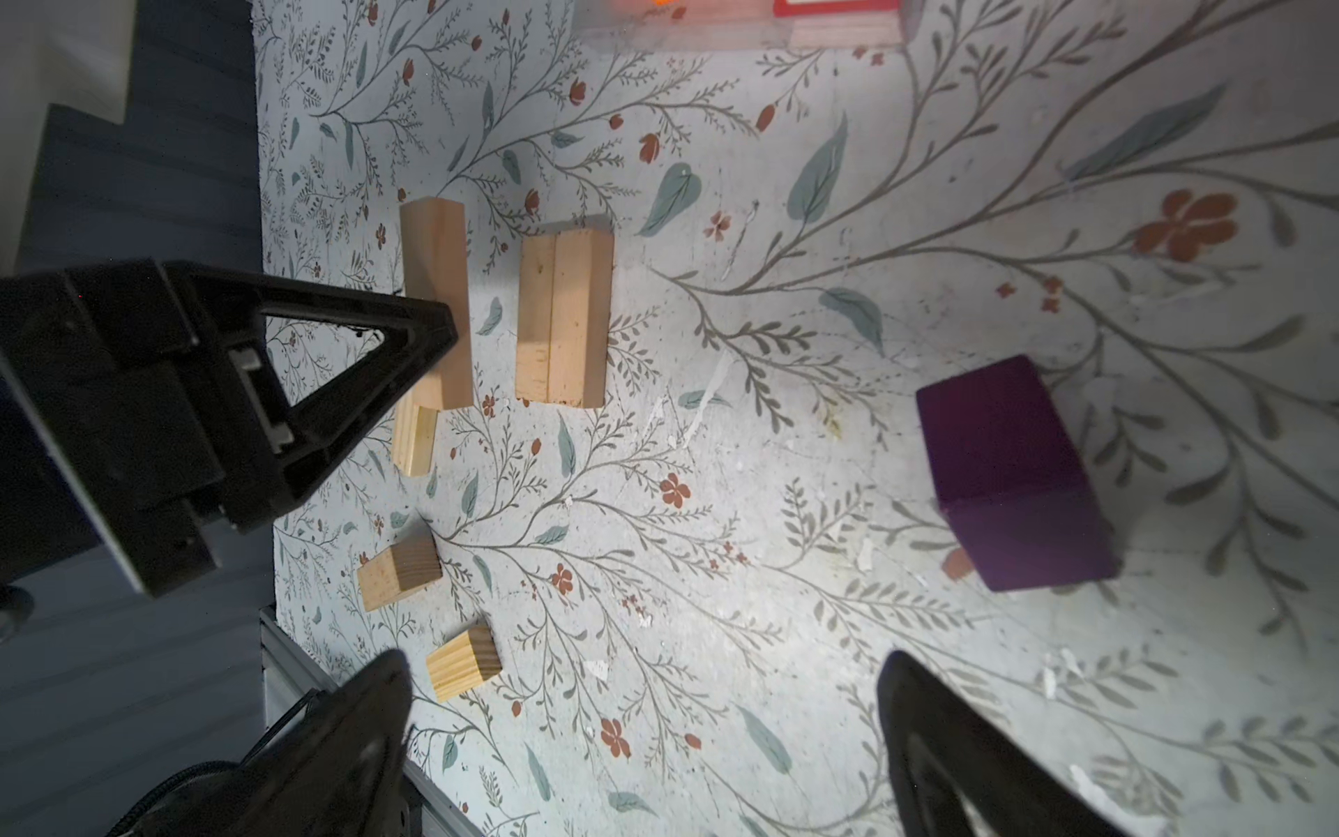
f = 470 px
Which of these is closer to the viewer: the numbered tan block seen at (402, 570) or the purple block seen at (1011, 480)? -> Should be the purple block.
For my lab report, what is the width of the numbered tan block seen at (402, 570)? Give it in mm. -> The numbered tan block seen at (402, 570): about 31 mm.
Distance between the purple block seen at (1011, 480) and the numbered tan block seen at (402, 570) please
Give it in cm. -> Approximately 32.2 cm.
